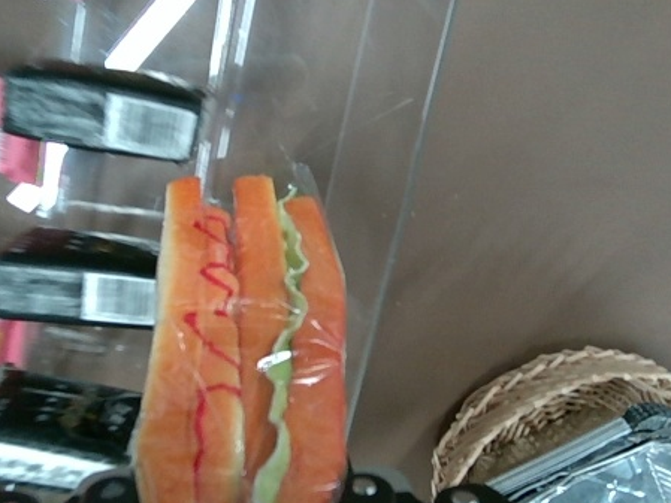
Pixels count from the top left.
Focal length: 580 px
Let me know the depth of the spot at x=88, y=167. Somewhere near 13.6 in.
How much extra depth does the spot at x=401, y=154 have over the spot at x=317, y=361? About 9.1 in further away.
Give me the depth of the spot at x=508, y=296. The camera is 16.2 in from the spot at x=508, y=296.
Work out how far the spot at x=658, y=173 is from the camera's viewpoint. The depth is 15.7 in.
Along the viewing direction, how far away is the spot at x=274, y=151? The depth is 14.2 in.
